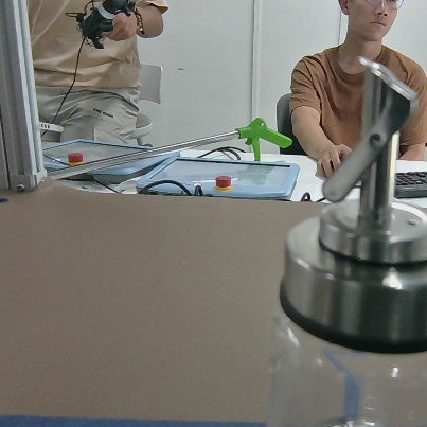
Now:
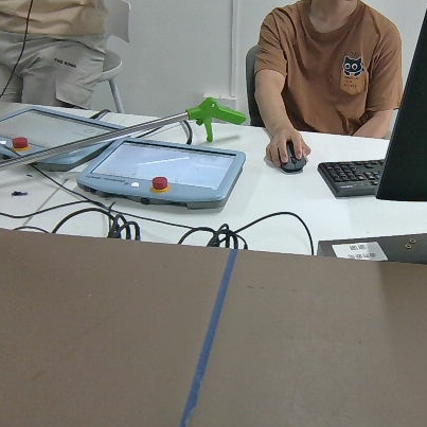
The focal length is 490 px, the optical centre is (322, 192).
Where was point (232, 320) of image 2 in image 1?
hidden
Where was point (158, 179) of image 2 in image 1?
[222, 177]
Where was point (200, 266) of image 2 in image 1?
[298, 212]
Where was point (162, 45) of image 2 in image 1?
[183, 117]
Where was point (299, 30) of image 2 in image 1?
[329, 73]
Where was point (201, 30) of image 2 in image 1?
[222, 101]
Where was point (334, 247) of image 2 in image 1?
hidden
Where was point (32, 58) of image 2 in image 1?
[71, 110]
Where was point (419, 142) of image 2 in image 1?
out of view
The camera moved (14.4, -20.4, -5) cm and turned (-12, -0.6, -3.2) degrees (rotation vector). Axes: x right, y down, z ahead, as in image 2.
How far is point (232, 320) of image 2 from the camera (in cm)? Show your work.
Match in image 1: hidden, so can't triangulate
Depth by eye ≈ 58.4 cm
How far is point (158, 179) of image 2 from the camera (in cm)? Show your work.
Match in image 1: (222, 177)
Lens distortion: small
Corrected for the turn = (222, 177) rotated by (12, 0.6, 3.2) degrees = (228, 67)
Disparity in y = 67 − 179 = -112 px
Pixels from centre = 67 − 192 = -125 px
Depth = (focal length × move down − pixels from centre × move ahead) / disparity = (490 × (-20.4) − (-125) × (-5)) / (-112) = (-9996 − 625) / (-112) = -10621 / (-112) = 94.8 cm
